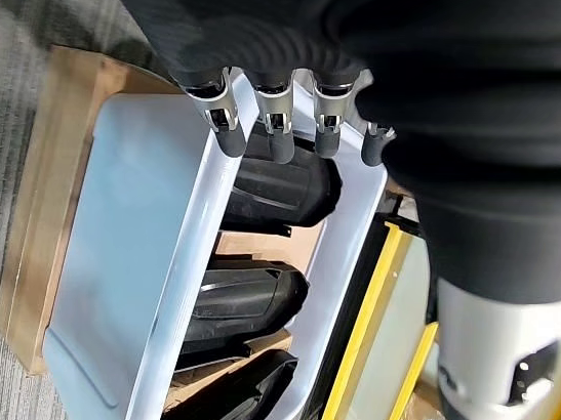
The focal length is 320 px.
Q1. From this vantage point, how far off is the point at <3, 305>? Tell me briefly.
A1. About 52.4 cm.

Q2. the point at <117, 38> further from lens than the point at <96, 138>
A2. yes

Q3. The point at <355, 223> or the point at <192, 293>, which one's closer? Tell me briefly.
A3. Looks like the point at <192, 293>.

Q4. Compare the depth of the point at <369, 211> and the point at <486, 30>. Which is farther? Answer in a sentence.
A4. The point at <369, 211> lies farther out.

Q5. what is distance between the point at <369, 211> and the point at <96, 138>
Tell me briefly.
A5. Approximately 41.3 cm.

